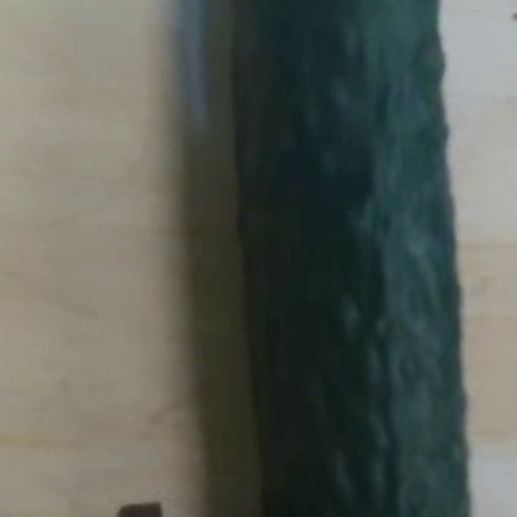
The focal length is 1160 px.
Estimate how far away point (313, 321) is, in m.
0.19
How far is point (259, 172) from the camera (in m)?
0.20
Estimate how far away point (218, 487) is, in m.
0.21
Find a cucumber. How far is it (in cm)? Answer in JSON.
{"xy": [357, 259], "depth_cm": 19.0}
